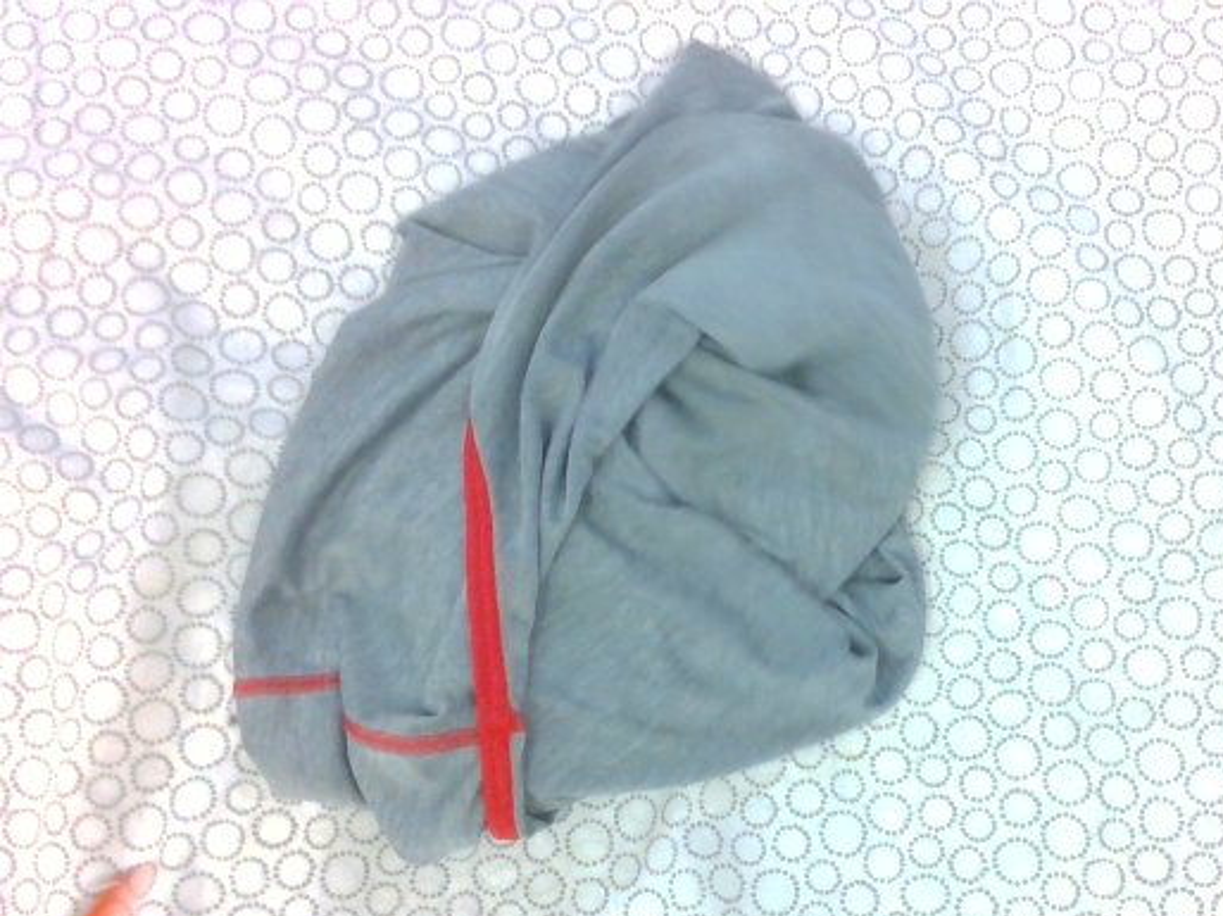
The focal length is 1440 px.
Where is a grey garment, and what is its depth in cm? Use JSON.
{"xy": [669, 315], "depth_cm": 39.8}
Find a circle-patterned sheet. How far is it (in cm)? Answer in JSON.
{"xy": [1167, 869], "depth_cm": 43.7}
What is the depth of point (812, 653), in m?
0.42
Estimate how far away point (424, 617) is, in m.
0.41
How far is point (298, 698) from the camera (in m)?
0.41
